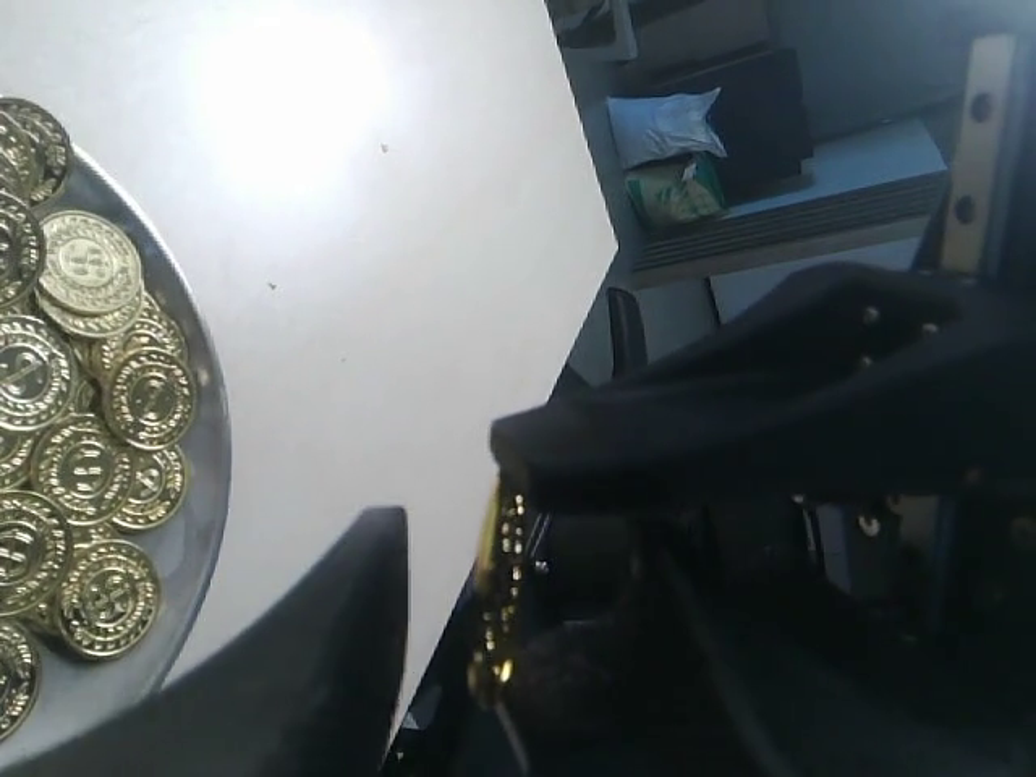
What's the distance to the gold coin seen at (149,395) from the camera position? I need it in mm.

That's 265 mm.

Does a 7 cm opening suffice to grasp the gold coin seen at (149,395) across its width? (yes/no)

yes

